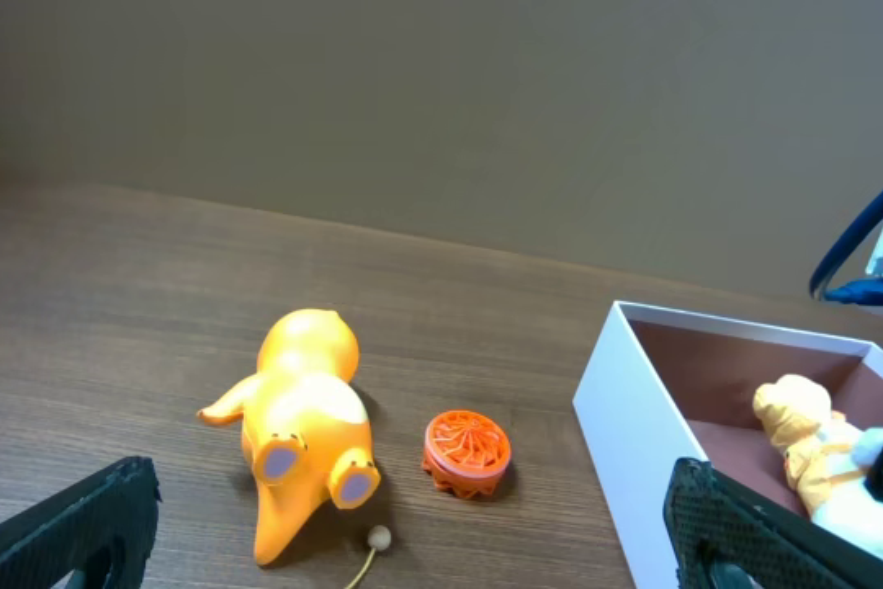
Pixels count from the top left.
Operator: What sign is the toy near (295, 403)'s horizontal offset from centre if leftward counts as positive, negative or positive?
Robot: Positive
Operator: If the camera image were mistakenly flipped horizontally, would the toy near (295, 403) appear to the left or right of the gripper?
Robot: Right
